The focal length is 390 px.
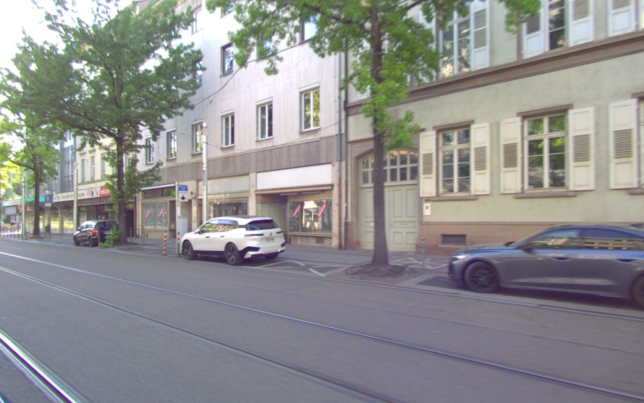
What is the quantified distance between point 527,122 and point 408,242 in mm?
5810

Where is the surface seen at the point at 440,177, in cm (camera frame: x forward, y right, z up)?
(1450, 432, 83)

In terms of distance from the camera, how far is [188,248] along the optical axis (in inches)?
624

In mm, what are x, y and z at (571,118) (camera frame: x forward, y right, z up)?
(14243, 8905, 2886)

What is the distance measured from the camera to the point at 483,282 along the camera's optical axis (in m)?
8.36

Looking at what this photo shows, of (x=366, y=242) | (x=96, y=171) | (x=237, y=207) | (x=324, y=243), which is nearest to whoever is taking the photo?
(x=366, y=242)

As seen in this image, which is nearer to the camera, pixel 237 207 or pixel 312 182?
pixel 312 182

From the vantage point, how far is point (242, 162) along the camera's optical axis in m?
21.8

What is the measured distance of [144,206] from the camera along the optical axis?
3002cm

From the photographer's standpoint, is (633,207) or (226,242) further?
(226,242)

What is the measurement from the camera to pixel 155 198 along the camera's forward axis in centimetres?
3130

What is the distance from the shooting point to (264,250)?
44.3 ft

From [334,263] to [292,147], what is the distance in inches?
300

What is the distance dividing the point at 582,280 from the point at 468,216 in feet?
21.3

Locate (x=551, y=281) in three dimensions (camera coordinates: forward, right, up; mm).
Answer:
(7493, 4356, -1482)

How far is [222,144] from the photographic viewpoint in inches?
919

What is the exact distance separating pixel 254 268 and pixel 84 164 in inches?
1299

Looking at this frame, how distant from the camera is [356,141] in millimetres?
16744

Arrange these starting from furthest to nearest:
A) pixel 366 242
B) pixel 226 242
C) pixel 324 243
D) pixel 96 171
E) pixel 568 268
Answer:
pixel 96 171, pixel 324 243, pixel 366 242, pixel 226 242, pixel 568 268

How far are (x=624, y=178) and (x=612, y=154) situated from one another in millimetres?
717

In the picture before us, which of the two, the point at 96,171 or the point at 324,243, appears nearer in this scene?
the point at 324,243

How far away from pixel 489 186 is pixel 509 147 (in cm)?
134

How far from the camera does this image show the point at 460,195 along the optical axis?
45.9ft
